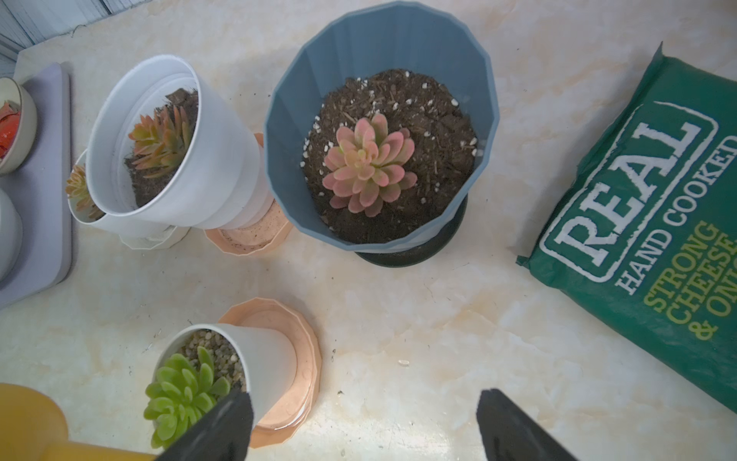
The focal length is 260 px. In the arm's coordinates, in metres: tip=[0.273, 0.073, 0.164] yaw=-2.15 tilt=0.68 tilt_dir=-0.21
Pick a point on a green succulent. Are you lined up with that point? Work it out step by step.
Green succulent: at (179, 393)
Where the gripper would land, going straight down: (413, 332)
Gap right in the image ≈ -0.143 m
Gap up in the image ≈ -0.029 m
Image right, in the arm's axes = (cos(yaw), sin(yaw)) = (cos(-2.15), sin(-2.15)) = (-0.547, -0.837)
Image up, in the arm's axes = (-sin(yaw), cos(yaw)) = (0.837, -0.547)
Move = gap right × image right + gap up × image up = -0.143 × (-0.547, -0.837) + (-0.029) × (0.837, -0.547) = (0.054, 0.136) m
Goal = tip + move = (0.273, 0.073) + (0.054, 0.136) = (0.327, 0.209) m
Distance to move = √(0.054² + 0.136²) = 0.146 m
Lined up (within 0.02 m)? 0.146 ≥ 0.02, so no
